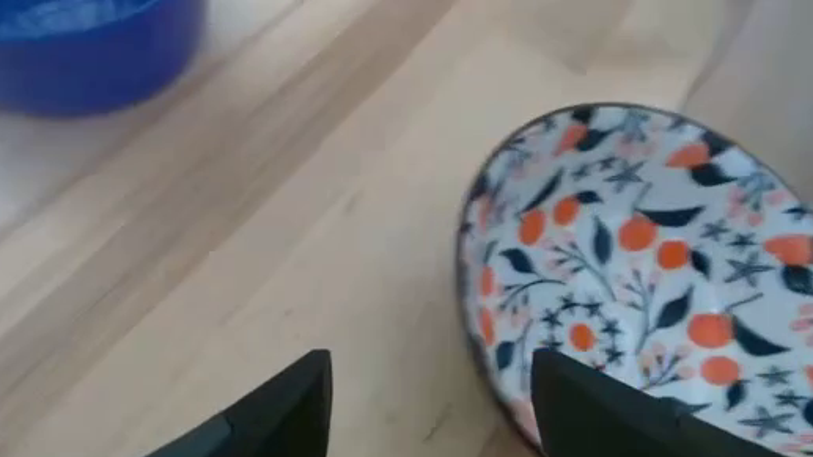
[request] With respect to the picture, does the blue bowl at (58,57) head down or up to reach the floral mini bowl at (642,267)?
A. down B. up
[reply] A
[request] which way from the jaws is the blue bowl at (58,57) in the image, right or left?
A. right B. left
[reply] B
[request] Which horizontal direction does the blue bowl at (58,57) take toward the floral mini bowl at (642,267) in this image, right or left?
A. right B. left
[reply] A
